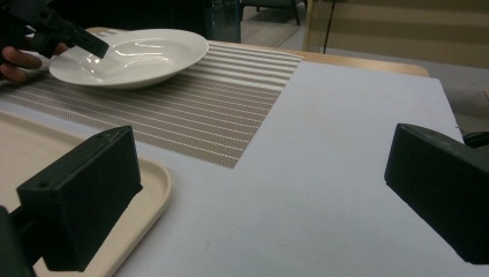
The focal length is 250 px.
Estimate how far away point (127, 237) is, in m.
0.171
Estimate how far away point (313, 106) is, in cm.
29.7
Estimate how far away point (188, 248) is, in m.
0.165
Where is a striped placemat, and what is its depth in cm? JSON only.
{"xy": [196, 115], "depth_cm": 28.8}
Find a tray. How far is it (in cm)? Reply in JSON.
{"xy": [35, 144], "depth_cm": 24.7}
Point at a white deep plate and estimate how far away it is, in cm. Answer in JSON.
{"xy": [150, 54], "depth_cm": 41.5}
